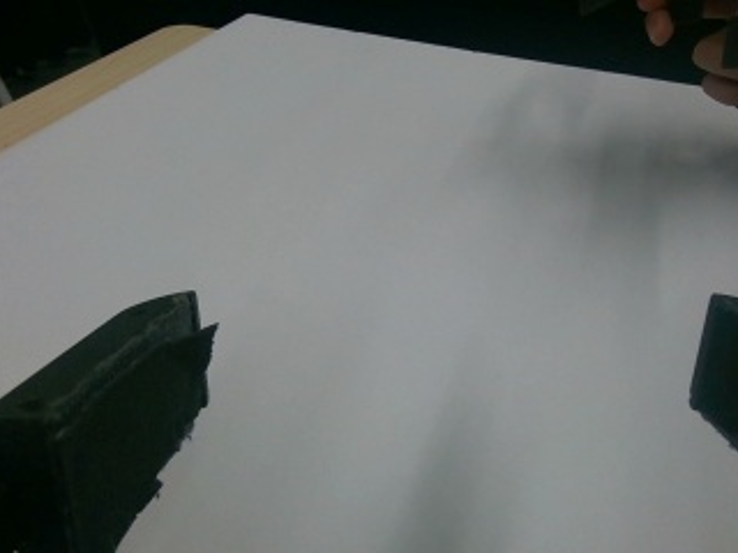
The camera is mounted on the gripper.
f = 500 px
Operator: Okay, pixel (x=148, y=26) versus pixel (x=42, y=84): which one's closer to the camera?
Robot: pixel (x=148, y=26)
Operator: Okay, pixel (x=522, y=224) versus pixel (x=506, y=312): which one's closer to the camera?
Robot: pixel (x=506, y=312)
Operator: What's the z-distance of pixel (x=658, y=233) from the camera?
Robot: 29.5 cm
Operator: Where along the depth axis is pixel (x=324, y=296), counting from the camera?
Robot: 26.1 cm
Operator: What's the depth to pixel (x=543, y=291)?
Robot: 26.3 cm
Operator: Say how far pixel (x=148, y=26) is from pixel (x=543, y=291).
Robot: 138.8 cm
Operator: Calculate the distance from pixel (x=42, y=84) to pixel (x=522, y=224).
Robot: 216.0 cm
